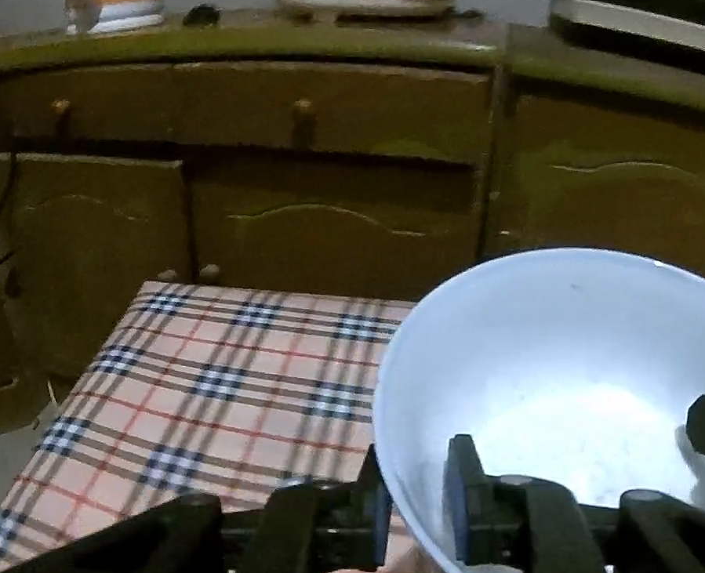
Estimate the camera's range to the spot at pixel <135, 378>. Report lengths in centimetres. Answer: 47.5 centimetres.
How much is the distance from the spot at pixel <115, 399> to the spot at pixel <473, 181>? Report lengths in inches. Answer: 17.5 inches.
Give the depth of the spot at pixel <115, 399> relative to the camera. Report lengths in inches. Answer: 17.7 inches.
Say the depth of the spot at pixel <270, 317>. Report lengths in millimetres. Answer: 562 millimetres.
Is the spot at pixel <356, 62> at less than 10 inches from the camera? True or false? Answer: False.
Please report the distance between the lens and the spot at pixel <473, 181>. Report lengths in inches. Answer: 25.7 inches.
